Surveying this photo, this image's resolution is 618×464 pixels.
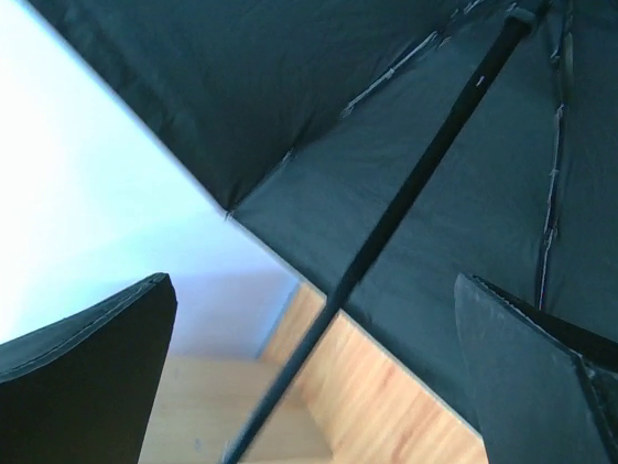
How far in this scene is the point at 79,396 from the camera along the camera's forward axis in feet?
0.30

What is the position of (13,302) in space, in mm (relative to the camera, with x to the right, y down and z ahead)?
(-432, 103, 692)

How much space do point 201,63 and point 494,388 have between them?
45.4cm

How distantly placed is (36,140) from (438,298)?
52.0 centimetres

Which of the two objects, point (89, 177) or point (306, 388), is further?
point (306, 388)

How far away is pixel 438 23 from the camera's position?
17.16 inches

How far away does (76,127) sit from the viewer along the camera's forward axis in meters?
0.60

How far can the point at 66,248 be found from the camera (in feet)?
2.24

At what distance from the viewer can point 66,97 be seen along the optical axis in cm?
58.1

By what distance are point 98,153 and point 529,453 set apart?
642mm

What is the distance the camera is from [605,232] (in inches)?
15.20

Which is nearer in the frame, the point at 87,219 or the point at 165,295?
the point at 165,295

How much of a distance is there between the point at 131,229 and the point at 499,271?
1.691 feet

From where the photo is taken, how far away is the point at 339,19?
45.1 centimetres

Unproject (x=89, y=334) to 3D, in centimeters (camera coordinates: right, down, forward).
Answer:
(-4.5, 2.1, 9.8)

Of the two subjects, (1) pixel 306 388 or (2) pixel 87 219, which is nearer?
(2) pixel 87 219

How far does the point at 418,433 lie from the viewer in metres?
0.59

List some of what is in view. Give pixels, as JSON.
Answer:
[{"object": "shaft", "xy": [403, 202]}]
